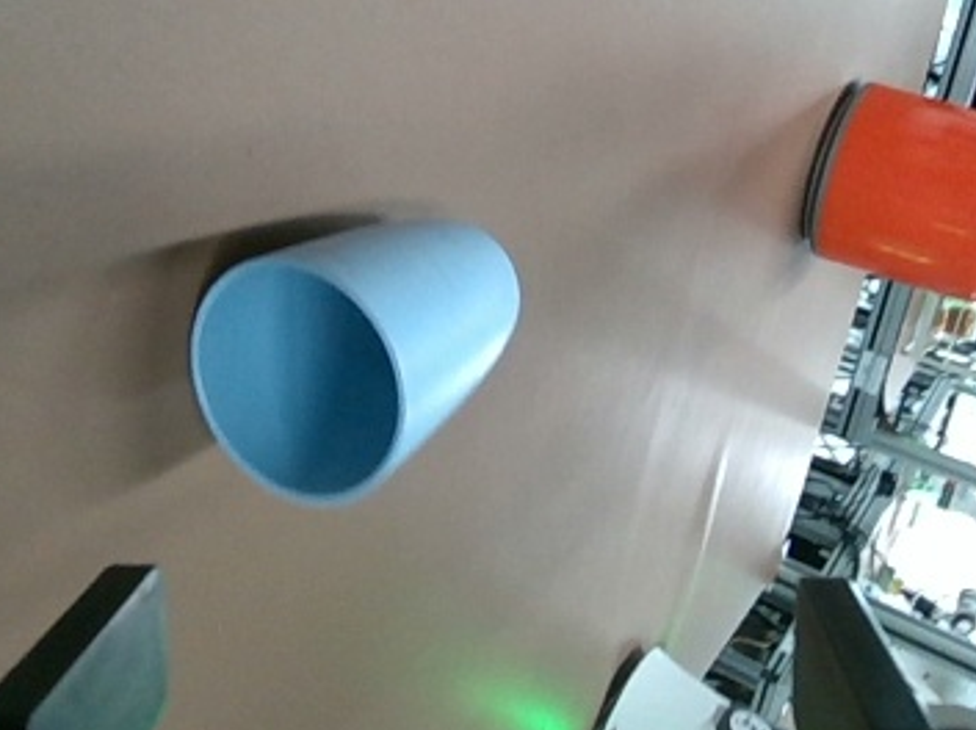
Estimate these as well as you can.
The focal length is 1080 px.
How much farther forward along the approach axis is the light blue cup than the fingertips?
[1] 0.15m
[2] 0.21m
2
In the gripper's own frame, what is the left/right and up/down move toward the light blue cup?
[1] right 0.06m, up 0.00m
[2] left 0.06m, up 0.00m
2
